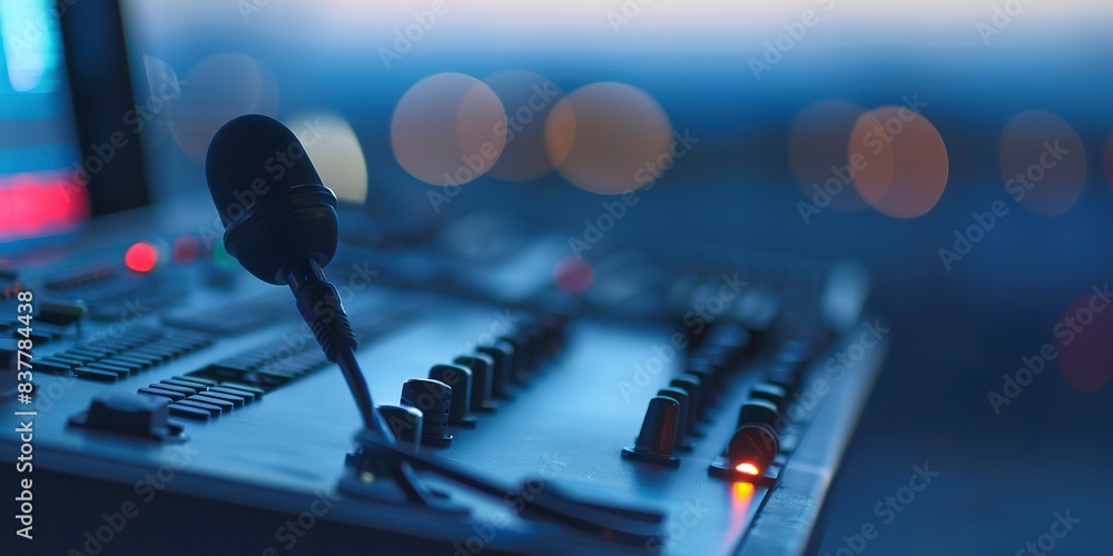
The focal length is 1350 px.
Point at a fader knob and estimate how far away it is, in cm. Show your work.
Location: (657, 434)
Endpoints: (648, 462), (668, 398)
Span in the image = sqrt((668 - 648)**2 + (462 - 398)**2) = 67 px
Real span ~ 2.3 cm
Depth = focal length * real span / span in the image = 1350 * 2.3 / 67 = 46.3 cm
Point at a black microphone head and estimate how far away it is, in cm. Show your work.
Location: (269, 197)
Endpoints: (234, 119), (298, 261)
Span in the image = sqrt((298 - 234)**2 + (261 - 119)**2) = 156 px
Real span ~ 4.9 cm
Depth = focal length * real span / span in the image = 1350 * 4.9 / 156 = 42.4 cm
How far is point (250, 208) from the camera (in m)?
0.41
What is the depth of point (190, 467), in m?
0.39
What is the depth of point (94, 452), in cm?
39.2
